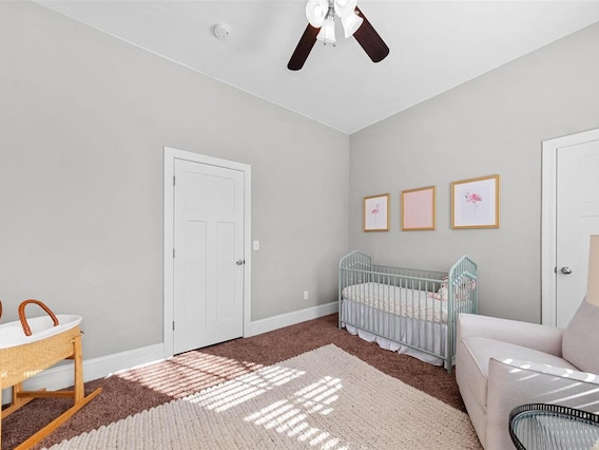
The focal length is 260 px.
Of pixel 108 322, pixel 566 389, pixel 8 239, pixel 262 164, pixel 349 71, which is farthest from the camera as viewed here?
pixel 262 164

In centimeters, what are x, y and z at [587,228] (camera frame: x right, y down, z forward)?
(225, 3, 196)

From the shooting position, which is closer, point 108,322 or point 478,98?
point 108,322

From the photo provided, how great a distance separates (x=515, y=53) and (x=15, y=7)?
12.7 ft

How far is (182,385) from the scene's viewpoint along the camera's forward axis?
2.00 metres

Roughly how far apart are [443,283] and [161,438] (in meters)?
2.34

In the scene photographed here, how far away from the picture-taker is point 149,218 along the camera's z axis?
2342 mm

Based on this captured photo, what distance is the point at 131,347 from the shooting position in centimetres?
225

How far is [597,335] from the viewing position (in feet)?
4.18

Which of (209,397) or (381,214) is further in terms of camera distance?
(381,214)

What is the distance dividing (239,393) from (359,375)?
36.5 inches

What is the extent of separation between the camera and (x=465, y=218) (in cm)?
265

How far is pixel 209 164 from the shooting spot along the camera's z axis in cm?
269

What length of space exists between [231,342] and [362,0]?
10.5 feet

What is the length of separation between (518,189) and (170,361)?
3509 millimetres

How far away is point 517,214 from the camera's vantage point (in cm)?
231

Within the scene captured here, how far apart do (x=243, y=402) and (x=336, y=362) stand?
2.91 ft

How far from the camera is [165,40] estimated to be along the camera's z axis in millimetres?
2250

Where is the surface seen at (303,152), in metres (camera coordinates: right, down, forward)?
(0.06, -0.97, 3.48)

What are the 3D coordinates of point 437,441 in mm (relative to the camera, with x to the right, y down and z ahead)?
(746, 1165, 1381)

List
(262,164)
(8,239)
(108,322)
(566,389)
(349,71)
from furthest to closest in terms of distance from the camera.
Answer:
(262,164) → (349,71) → (108,322) → (8,239) → (566,389)

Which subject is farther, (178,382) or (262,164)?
(262,164)

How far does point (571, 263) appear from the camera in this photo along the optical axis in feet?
6.61
